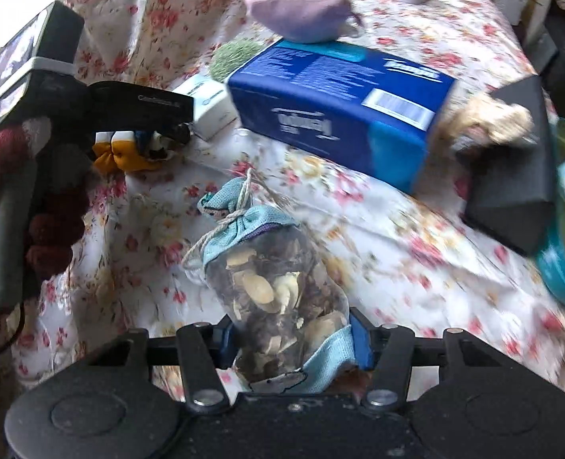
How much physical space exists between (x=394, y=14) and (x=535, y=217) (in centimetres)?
36.8

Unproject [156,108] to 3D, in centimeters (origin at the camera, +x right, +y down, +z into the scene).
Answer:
(-8.3, -8.0, 17.2)

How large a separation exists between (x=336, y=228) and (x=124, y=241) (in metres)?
0.162

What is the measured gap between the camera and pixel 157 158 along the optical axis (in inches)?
8.84

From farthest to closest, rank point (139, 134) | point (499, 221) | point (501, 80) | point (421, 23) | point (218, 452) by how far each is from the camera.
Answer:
point (421, 23) > point (501, 80) > point (139, 134) > point (499, 221) > point (218, 452)

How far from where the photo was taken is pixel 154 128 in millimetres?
185

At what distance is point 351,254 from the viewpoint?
181 mm

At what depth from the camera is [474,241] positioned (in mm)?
171

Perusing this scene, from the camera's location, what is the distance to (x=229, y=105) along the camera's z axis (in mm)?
241

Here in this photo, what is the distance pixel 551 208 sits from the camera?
11.6 centimetres

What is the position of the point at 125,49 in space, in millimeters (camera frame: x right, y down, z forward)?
(-178, -203, 256)

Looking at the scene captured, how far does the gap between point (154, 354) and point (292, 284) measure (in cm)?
6.1

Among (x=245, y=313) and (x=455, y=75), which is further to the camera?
(x=455, y=75)

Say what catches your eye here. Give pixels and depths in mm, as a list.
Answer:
- black box (517, 169): 144 mm

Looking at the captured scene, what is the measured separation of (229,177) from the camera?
0.223 metres

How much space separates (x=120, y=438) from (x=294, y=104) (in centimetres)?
19.2

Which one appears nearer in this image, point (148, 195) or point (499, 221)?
point (499, 221)

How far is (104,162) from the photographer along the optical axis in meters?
0.229
